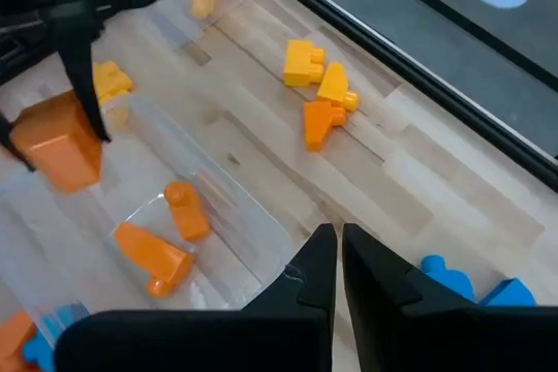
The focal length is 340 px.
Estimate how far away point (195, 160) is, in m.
0.475
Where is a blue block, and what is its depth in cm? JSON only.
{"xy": [434, 267], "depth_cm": 39.0}
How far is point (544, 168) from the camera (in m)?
0.447
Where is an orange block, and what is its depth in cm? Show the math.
Location: (152, 253)
Edges: (120, 246), (182, 280)
Size in pixels = sqrt((182 - 120)**2 + (280 - 246)**2) = 71 px
Real size ~ 8.4 cm
Depth = focal length * real size / size in pixels = 340 * 8.4 / 71 = 40.2 cm
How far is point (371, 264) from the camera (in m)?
0.076
